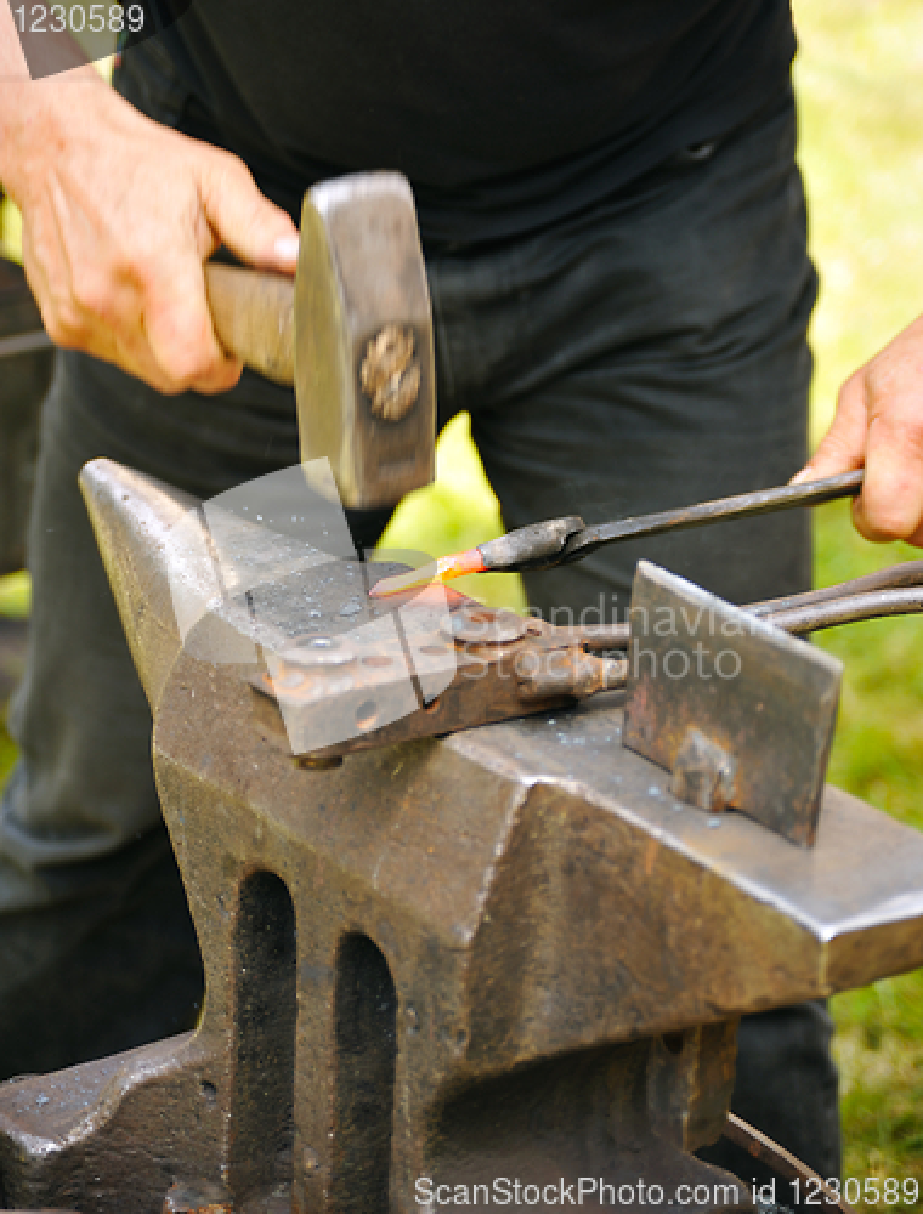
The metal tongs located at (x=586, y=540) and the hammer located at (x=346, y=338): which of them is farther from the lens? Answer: the metal tongs
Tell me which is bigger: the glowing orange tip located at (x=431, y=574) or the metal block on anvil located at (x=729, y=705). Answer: the metal block on anvil
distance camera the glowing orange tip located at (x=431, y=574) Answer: 89.0 cm
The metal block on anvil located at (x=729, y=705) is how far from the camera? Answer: 77.9 cm
